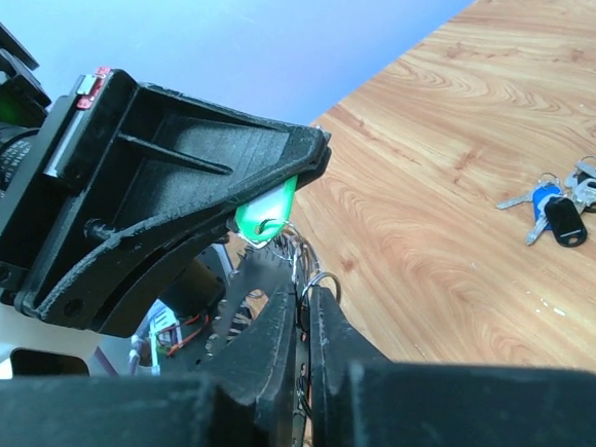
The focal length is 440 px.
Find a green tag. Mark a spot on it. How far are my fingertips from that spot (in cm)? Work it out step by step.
Where the fingertips would meet: pixel (286, 297), depth ~ 14.9 cm
Green tag: pixel (264, 211), depth ~ 16.3 cm
Forward = object depth - fingertip depth = 16.3 - 14.9 = 1.4 cm
Right of the fingertips ~ -0.9 cm
Down from the fingertips ~ -3.0 cm
Total distance = sqrt(forward**2 + right**2 + down**2) = sqrt(1.4**2 + (-0.9)**2 + (-3.0)**2) = 3.4 cm
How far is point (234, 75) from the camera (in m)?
0.703
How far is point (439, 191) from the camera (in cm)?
45.7
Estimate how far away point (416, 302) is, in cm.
37.7
